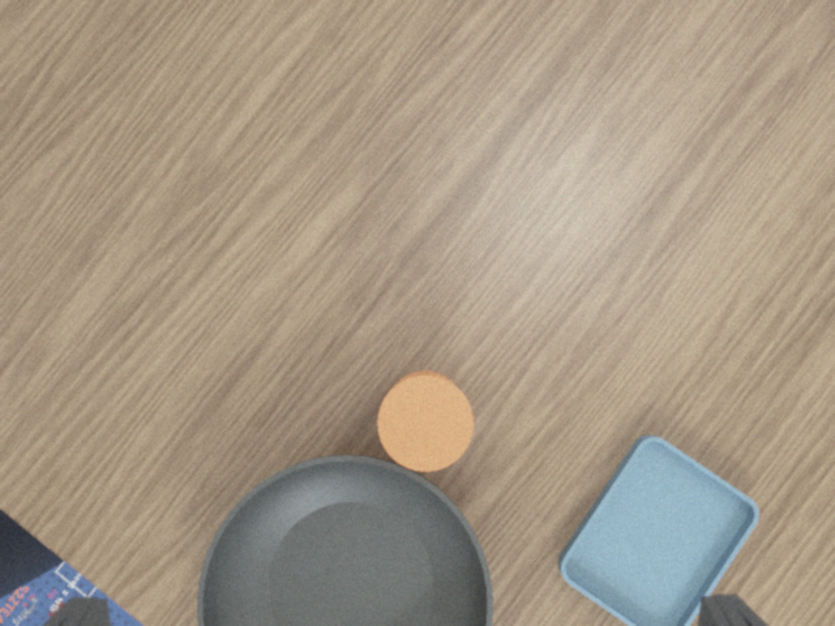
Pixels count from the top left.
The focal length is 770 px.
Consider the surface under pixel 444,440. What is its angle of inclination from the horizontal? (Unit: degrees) 0
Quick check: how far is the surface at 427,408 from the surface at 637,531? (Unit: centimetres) 15.5
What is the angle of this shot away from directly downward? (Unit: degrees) 3
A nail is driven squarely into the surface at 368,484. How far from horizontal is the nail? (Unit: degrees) 56
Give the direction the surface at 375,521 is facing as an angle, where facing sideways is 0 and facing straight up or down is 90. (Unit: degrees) 90
